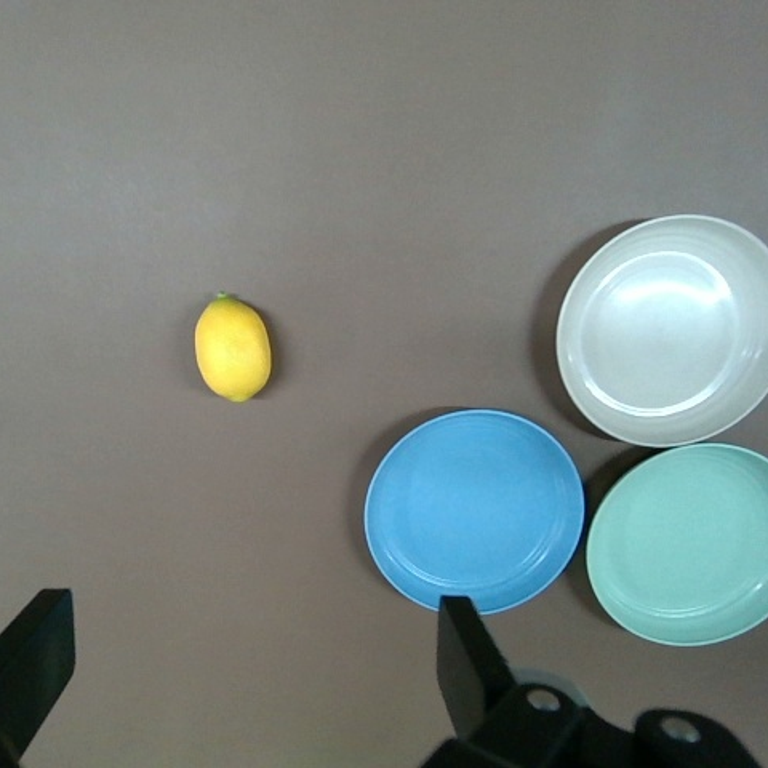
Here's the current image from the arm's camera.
how much do we shift the wrist sideways to center the fingers on the lemon
(Unit: cm) Count right as positive. -4.2
Forward distance along the gripper's pointing direction, fingertips to the lemon? (Unit: cm) 34.8
For alignment with the lemon, how much vertical motion in the tool frame does the gripper need? (Unit: cm) Use signs: + is up. +7.1
